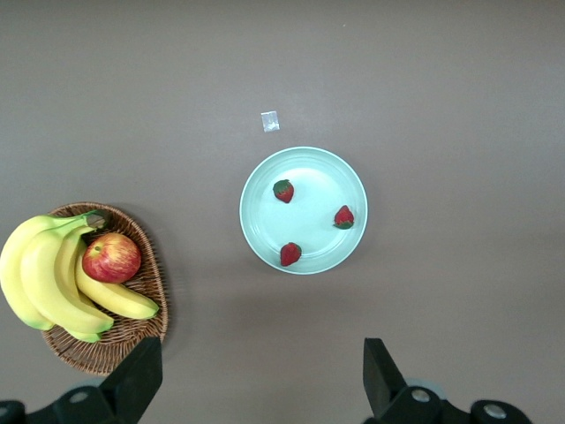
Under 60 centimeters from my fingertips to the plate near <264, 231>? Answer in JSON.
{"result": true}
